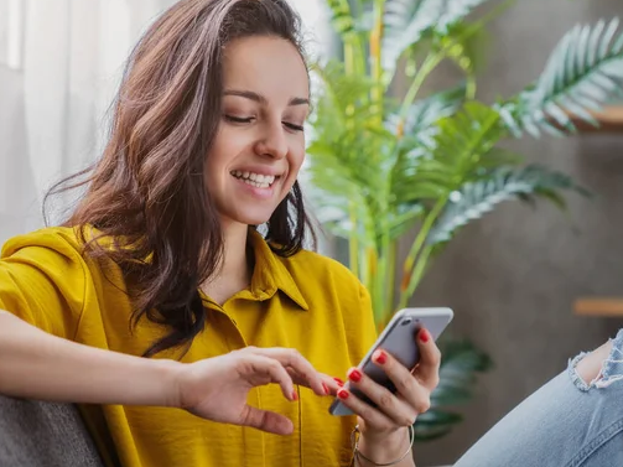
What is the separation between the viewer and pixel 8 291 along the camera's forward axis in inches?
40.5

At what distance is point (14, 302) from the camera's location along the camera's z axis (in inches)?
40.7

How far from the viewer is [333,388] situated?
108cm

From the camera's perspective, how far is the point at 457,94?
261 centimetres

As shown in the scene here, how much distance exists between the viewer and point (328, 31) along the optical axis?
2.78 meters

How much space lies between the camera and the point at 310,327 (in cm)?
134

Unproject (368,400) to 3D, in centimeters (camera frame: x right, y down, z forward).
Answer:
(6, 19, 113)

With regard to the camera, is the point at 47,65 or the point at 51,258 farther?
the point at 47,65

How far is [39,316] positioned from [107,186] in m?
0.24

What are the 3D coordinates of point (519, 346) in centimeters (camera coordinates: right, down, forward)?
(65, 35, 315)

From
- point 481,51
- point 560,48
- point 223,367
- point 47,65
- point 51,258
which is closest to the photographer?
point 223,367

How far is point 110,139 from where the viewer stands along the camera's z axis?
1.31 meters

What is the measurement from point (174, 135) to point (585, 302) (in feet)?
6.20

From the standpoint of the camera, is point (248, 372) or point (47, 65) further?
point (47, 65)

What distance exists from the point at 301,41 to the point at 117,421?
585 millimetres

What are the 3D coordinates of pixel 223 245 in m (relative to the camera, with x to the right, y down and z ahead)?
(-0.11, 0.02, 1.27)

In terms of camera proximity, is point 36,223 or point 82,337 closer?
point 82,337

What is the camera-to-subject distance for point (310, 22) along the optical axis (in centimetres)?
264

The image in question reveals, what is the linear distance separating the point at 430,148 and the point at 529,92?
10.8 inches

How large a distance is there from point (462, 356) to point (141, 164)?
1.59 metres

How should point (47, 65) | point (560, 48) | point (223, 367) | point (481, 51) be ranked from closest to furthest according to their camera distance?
point (223, 367) → point (47, 65) → point (560, 48) → point (481, 51)

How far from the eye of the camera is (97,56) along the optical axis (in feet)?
5.81

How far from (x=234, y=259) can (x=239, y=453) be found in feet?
0.82
